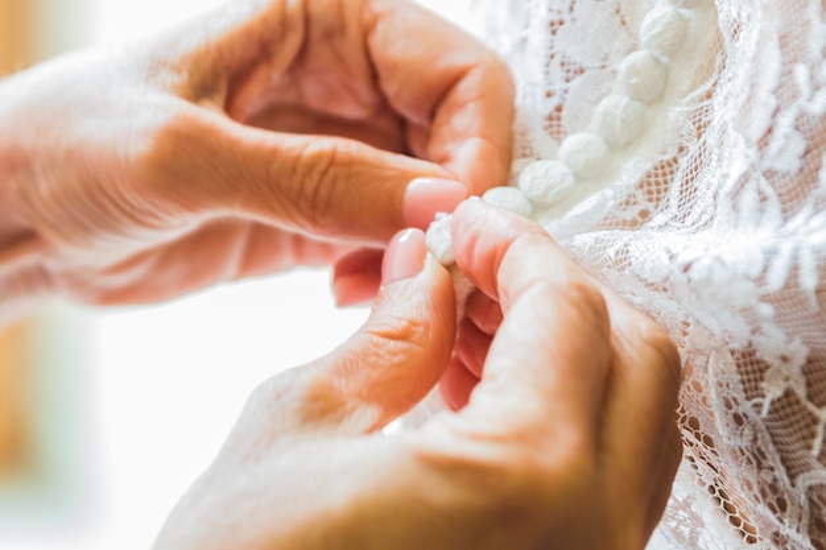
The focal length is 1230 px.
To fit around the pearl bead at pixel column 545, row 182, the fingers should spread 11 millimetres.
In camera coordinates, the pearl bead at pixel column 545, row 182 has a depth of 238 millimetres.
